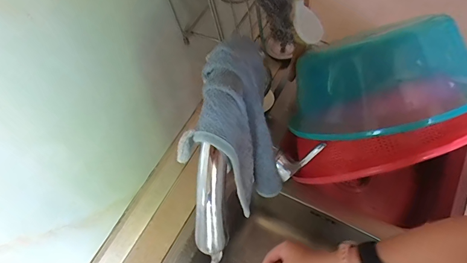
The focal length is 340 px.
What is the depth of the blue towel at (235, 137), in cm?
36.1
